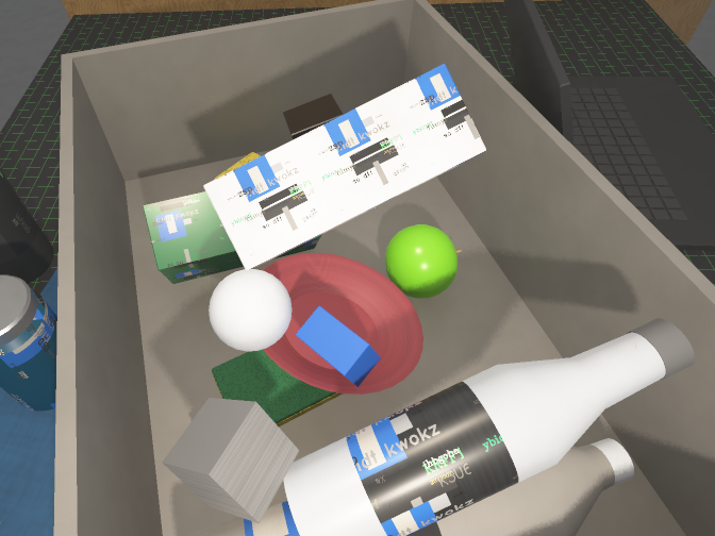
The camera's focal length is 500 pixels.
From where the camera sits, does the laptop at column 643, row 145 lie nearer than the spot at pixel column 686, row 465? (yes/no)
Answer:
no
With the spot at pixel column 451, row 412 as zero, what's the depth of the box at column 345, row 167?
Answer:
It's 6.4cm farther away.
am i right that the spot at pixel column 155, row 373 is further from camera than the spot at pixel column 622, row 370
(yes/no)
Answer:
yes
